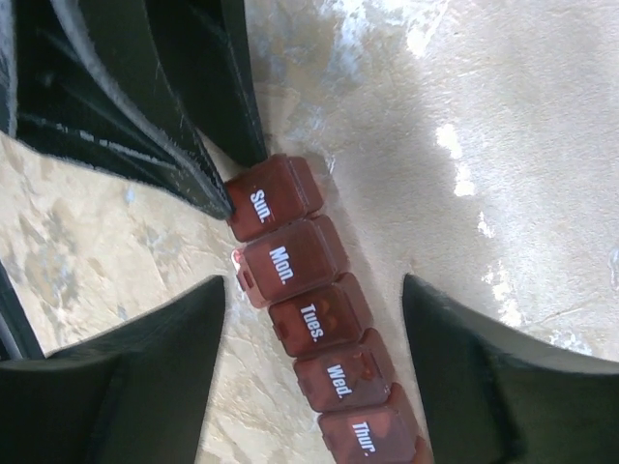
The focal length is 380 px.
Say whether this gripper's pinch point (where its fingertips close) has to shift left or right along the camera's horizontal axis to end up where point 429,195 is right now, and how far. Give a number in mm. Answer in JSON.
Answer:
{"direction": "right", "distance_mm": 51}

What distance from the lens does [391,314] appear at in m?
0.18

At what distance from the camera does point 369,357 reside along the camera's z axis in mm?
160

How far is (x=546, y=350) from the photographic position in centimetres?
7.9

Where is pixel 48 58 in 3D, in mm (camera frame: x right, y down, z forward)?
(-73, -49, 102)

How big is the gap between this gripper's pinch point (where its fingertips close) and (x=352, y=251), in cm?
3.7

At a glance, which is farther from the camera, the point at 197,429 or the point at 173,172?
the point at 173,172

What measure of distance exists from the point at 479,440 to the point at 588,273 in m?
0.11

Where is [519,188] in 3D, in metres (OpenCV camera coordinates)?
(0.084, -0.021, 0.157)

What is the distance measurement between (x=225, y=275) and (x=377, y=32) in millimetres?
135

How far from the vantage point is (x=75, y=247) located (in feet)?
0.72

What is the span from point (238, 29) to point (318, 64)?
1.95 inches

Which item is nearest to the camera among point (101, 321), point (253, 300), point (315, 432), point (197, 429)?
point (197, 429)

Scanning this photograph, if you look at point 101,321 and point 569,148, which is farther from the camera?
point 101,321

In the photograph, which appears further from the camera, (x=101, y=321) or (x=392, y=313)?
(x=101, y=321)

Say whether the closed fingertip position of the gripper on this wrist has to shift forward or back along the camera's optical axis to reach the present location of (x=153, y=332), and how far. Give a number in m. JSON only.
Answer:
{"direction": "back", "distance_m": 0.061}

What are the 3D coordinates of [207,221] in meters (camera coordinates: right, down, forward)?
(-0.056, -0.008, 0.195)

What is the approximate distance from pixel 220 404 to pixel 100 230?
11.9cm

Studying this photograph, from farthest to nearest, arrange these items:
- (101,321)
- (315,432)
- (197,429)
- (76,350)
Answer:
(101,321) → (315,432) → (197,429) → (76,350)

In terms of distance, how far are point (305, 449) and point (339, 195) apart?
0.449ft

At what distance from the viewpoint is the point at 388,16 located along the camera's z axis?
15.9 cm

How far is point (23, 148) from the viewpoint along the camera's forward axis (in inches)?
8.54

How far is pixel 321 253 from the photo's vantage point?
0.16 meters

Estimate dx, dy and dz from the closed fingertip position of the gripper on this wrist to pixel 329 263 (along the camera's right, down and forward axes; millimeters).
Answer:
(6, -7, 7)

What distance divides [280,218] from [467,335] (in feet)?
0.30

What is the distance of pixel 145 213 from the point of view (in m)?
0.20

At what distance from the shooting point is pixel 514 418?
0.220 ft
